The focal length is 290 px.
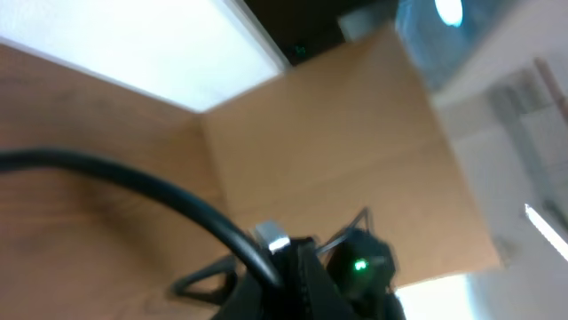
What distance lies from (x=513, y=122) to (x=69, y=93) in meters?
3.588

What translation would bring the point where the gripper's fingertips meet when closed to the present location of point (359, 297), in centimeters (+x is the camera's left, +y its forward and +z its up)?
(-8.3, 22.6, -11.9)

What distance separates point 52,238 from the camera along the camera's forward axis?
1.576 feet

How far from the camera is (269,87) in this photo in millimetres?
1045

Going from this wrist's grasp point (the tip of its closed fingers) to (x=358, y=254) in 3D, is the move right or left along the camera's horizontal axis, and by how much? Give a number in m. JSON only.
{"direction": "right", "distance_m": 0.076}

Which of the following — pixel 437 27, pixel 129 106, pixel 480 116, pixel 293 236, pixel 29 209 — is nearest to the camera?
pixel 29 209

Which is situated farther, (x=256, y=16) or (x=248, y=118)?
(x=248, y=118)

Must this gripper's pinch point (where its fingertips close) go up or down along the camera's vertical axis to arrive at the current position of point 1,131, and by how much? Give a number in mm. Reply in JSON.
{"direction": "up", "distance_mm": 81}

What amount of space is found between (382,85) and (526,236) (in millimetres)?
3169

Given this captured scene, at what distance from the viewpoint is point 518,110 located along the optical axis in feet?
9.379

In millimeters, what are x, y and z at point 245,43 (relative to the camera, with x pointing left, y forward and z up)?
(112, 790, 322)

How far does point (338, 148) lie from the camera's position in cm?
96.8

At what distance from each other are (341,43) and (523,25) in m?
1.201

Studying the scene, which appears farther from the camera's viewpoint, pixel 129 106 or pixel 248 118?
pixel 248 118

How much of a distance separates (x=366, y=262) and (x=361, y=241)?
30mm

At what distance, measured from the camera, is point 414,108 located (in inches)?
35.46

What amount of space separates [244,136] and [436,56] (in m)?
2.048

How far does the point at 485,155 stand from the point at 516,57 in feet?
4.168

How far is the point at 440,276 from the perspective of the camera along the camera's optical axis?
874 mm

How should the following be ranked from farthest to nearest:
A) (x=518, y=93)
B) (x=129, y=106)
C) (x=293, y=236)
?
(x=518, y=93) → (x=293, y=236) → (x=129, y=106)

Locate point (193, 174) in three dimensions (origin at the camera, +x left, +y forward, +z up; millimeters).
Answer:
(303, 948, -47)

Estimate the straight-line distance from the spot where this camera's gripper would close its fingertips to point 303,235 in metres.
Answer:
0.930

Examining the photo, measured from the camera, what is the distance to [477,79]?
8.067 feet

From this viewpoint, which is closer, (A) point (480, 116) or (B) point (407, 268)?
(B) point (407, 268)

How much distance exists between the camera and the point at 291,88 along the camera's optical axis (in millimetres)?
1019

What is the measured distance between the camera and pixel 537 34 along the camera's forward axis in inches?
67.68

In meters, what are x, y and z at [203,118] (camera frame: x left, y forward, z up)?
(0.322, 1.124, 0.162)
